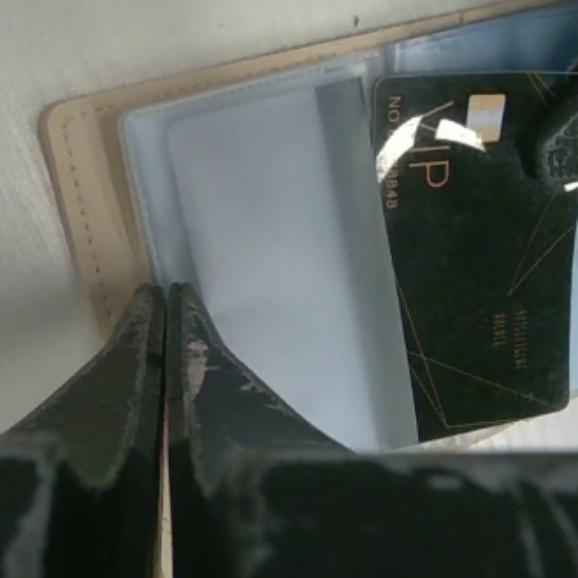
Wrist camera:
How far is the card holder seen at (245, 153) located from the black card seen at (484, 223) (mm)? Return JSON.
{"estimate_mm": 60}
length the black card seen at (484, 223) please
Report lengths in mm. Return JSON.
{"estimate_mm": 83}
